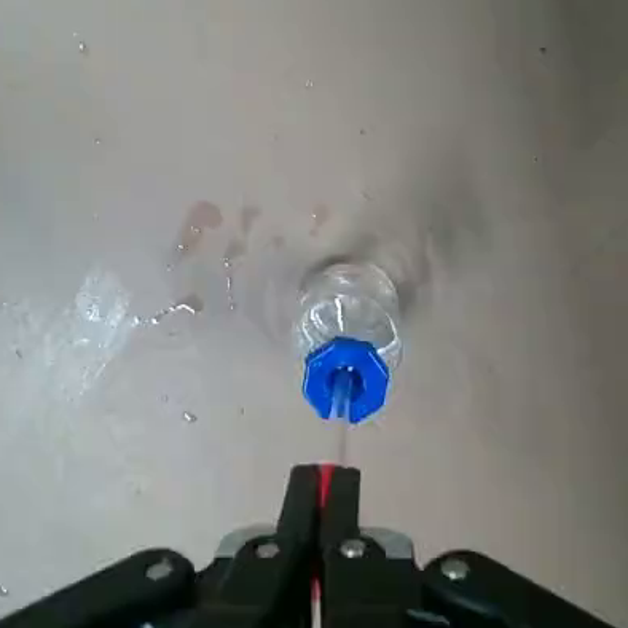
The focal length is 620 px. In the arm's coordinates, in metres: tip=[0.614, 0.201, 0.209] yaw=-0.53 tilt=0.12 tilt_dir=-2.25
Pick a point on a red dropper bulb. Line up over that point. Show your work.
Red dropper bulb: pixel (324, 482)
Where the gripper would land: (345, 360)
Error right in the image ≈ 0.000 m
Error up in the image ≈ 0.013 m, ignoring height (the point only appears below the landing spot because of the viewpoint)
Image right, in the arm's axes = (cos(yaw), sin(yaw)) = (cos(-0.53), sin(-0.53)) = (0.863, -0.506)
Image up, in the arm's axes = (-sin(yaw), cos(yaw)) = (0.506, 0.863)
Move = error right · image right + error up · image up = 0.000 · (0.863, -0.506) + 0.013 · (0.506, 0.863) = (0.007, 0.011) m
New position = tip + move = (0.614, 0.201) + (0.007, 0.011) = (0.621, 0.212) m
Length of the move = √(0.007² + 0.011²) = 0.013 m
Lined up to begin with (within 0.02 m)? 0.013 < 0.02, so yes
